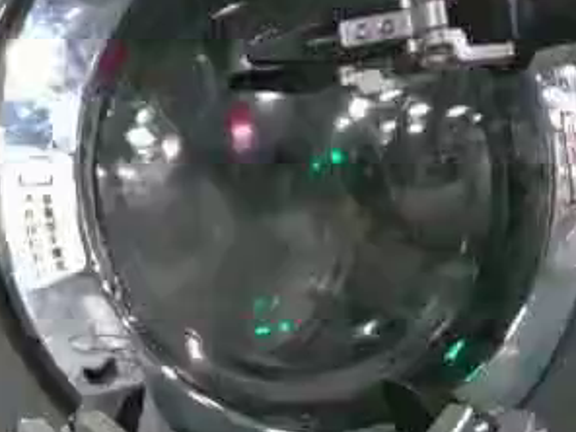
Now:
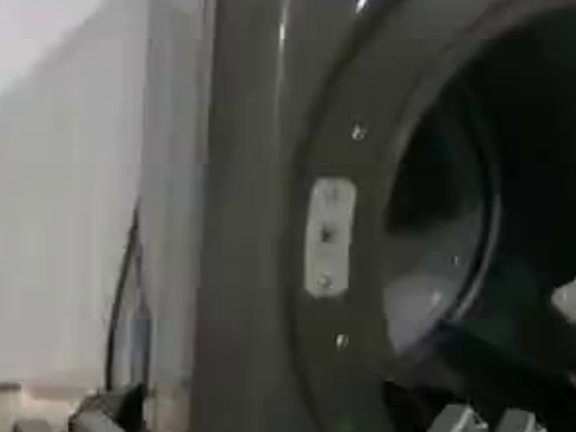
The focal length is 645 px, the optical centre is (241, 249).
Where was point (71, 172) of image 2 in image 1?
out of view
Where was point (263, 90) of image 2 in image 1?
out of view
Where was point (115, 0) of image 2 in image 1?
out of view
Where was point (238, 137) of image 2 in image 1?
out of view
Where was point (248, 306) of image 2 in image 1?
out of view
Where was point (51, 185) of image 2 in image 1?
out of view
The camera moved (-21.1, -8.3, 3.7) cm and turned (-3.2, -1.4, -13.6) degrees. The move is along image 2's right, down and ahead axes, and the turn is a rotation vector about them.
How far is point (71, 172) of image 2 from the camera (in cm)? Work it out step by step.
Same point in image 1: out of view, so can't triangulate
Estimated depth ≈ 123.0 cm
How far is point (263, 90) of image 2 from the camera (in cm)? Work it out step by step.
Same point in image 1: out of view, so can't triangulate
Estimated depth ≈ 45.2 cm
